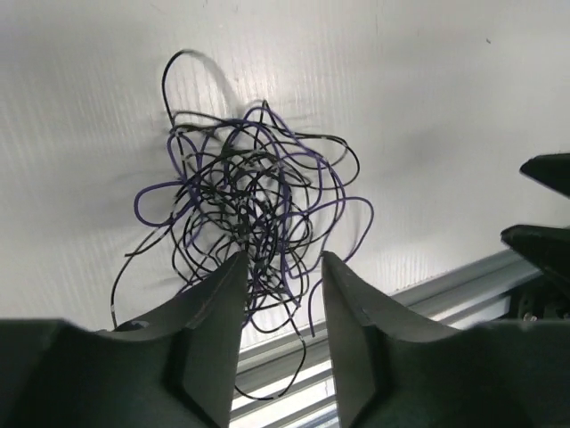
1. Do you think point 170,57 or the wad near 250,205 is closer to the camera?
point 170,57
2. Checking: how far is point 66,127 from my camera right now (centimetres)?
16.4cm
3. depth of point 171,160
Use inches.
7.4in
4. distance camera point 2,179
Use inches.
6.3in
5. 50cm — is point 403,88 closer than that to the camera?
yes
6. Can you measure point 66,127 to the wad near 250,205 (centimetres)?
10.1cm
